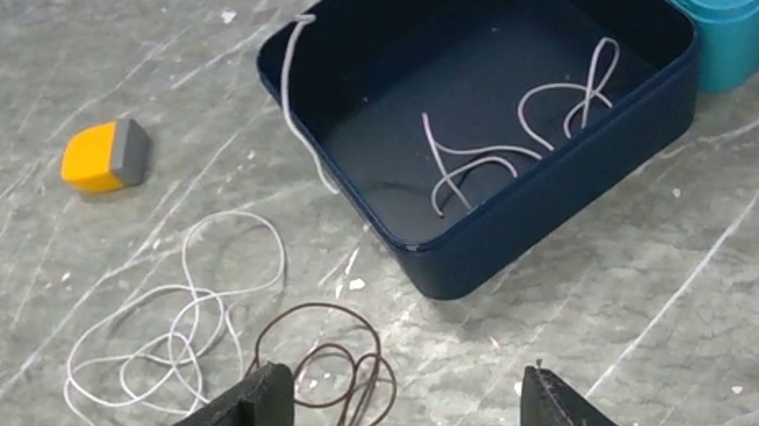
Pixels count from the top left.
the navy box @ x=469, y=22 lateral position vs fingertips - right by 2.8 cm
fingers to the navy box forward along the approach axis - 34.7 cm
